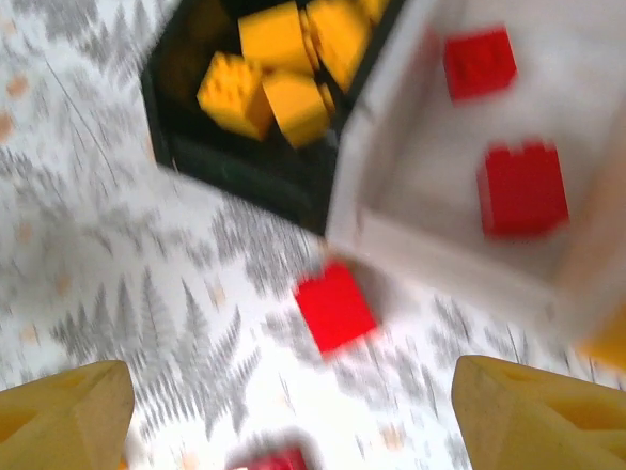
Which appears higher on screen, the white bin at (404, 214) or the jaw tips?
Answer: The white bin at (404, 214) is higher in the picture.
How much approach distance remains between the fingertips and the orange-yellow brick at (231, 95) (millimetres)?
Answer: The orange-yellow brick at (231, 95) lies ahead of the gripper tips, along the gripper axis, by 182mm.
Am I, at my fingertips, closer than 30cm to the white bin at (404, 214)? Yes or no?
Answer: Yes
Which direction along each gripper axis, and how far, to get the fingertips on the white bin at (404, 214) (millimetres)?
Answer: In the end effector's own frame, reaching the white bin at (404, 214) takes a move of 68mm right, 28mm down and 150mm forward.
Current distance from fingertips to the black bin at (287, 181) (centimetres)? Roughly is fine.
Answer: Straight-line range from the fingertips to the black bin at (287, 181): 14cm.
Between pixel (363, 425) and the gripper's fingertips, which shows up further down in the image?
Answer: Pixel (363, 425) is further down in the image.
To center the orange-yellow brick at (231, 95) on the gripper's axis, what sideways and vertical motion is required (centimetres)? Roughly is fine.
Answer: The in-plane displacement from the gripper axis to the orange-yellow brick at (231, 95) amounts to 3cm left and 3cm up.
